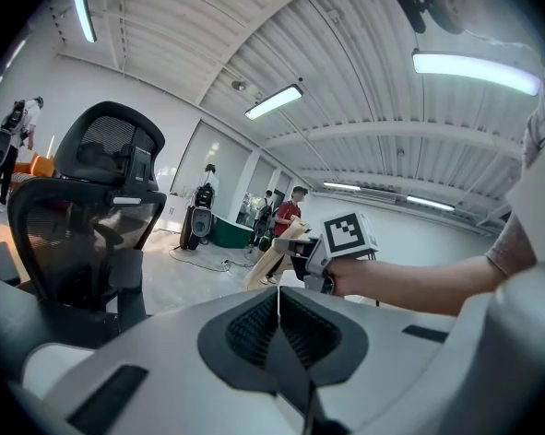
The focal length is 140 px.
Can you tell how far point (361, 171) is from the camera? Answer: About 3.19 m
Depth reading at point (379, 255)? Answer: About 3.43 m
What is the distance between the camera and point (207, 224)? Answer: About 2.13 m
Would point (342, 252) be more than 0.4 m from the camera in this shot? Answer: No
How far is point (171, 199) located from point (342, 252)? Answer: About 2.88 m
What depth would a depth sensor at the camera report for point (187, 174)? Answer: About 2.79 m
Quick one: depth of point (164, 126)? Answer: About 2.12 m
